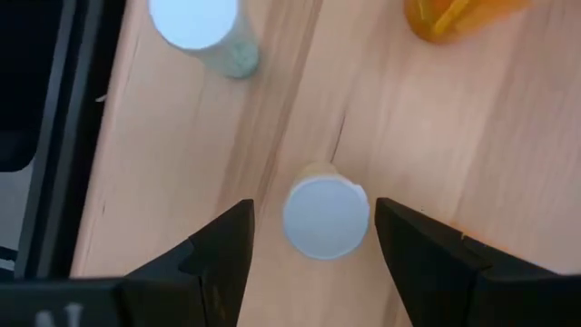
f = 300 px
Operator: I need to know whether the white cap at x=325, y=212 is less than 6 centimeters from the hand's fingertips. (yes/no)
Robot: Yes.
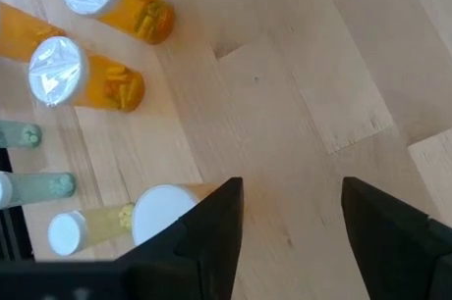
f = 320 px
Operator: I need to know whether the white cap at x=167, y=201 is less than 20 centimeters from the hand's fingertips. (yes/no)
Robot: Yes.
